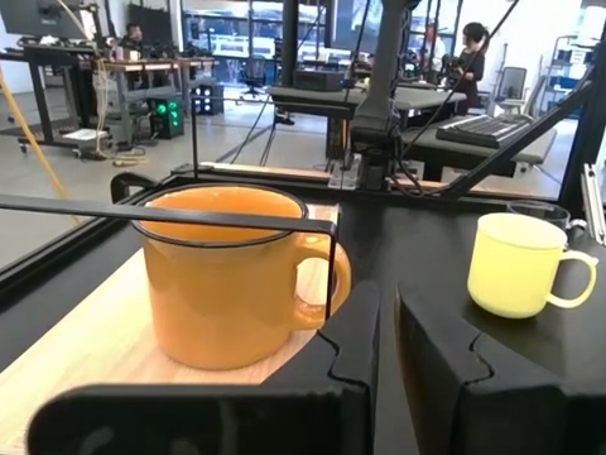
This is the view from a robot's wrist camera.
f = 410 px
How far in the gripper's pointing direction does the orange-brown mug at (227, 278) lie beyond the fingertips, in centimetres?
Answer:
12.0 centimetres
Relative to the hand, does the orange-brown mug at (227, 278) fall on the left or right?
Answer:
left
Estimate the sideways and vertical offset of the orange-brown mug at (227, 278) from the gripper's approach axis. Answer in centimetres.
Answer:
left by 8.3 centimetres and down by 5.3 centimetres
